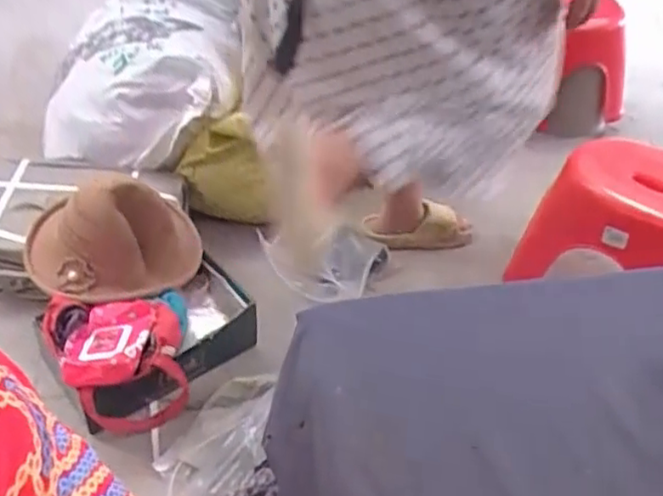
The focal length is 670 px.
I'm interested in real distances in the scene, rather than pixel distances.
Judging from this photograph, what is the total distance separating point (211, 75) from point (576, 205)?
26.47 inches

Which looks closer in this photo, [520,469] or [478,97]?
[520,469]

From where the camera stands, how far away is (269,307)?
47.24 inches

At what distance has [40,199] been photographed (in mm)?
1171

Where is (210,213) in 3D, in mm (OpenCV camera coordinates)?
(-244, -69, 1345)

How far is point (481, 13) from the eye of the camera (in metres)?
0.845

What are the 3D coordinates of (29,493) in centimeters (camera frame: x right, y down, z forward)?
(-10.7, 8.7, 23.7)

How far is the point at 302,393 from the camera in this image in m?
0.524

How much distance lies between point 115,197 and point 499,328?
723 mm

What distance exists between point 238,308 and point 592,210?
62.3cm

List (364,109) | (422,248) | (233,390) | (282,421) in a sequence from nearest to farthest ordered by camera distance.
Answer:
(282,421) < (364,109) < (233,390) < (422,248)

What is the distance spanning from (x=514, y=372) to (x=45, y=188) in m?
0.965

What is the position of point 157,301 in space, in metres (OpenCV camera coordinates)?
(-0.274, 0.085, 1.054)

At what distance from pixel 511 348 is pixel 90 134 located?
3.331 ft

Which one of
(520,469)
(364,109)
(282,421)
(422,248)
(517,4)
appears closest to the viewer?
(520,469)

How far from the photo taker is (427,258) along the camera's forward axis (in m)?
1.371

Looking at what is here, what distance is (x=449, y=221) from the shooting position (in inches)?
53.84

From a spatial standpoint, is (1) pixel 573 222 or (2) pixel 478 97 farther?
(1) pixel 573 222

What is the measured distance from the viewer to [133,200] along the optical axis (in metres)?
1.080

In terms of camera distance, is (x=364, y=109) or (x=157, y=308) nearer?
(x=364, y=109)

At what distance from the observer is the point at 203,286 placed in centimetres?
116.3

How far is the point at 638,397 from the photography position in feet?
1.717

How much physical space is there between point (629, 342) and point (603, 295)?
55mm
